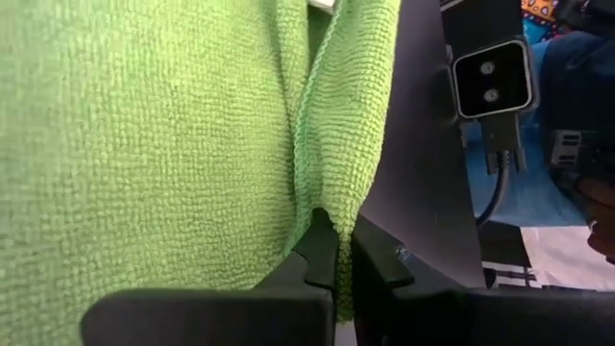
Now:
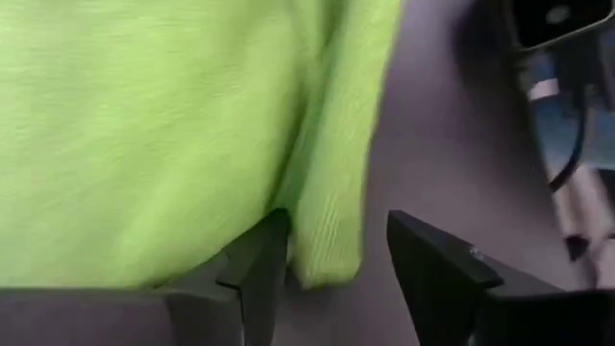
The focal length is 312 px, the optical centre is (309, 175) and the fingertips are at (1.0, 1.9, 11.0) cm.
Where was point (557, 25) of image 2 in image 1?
[490, 103]
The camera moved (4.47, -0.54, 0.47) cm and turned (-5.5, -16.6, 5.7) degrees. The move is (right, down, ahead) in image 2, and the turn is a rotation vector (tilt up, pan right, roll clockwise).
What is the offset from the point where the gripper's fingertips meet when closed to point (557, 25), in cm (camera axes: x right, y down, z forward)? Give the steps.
In image 1: (490, 103)
Lens distortion: small
Corrected for the turn = (490, 103) rotated by (5.5, 16.6, -5.7) degrees = (637, 18)
Disparity in x = 637 - 557 = 80 px
Pixels from centre = 637 - 309 = 328 px
Depth = (focal length * move right - pixels from centre * move ahead) / disparity = (312 * 4.47 - 328 * 0.47) / 80 = (1394.64 - 154.16) / 80 = 1240.48 / 80 = 15.5 cm
Right of the camera ≈ 12.5 cm
Down from the camera ≈ -7.5 cm
Offset = (right, down, depth) - fingertips = (12.5, -7.5, 15.5) - (1.0, 1.9, 11.0) = (11.5, -9.4, 4.5) cm
Between the fingers? no
